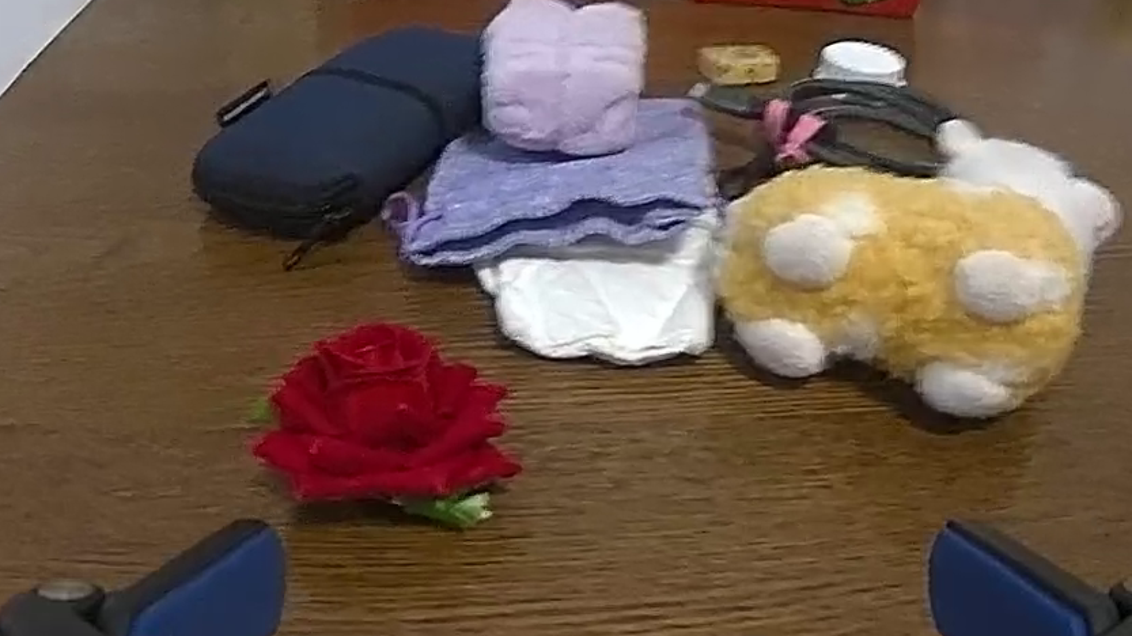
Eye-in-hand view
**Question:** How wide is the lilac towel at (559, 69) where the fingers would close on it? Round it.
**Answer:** approximately 6 cm

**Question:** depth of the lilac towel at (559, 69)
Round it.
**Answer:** approximately 34 cm

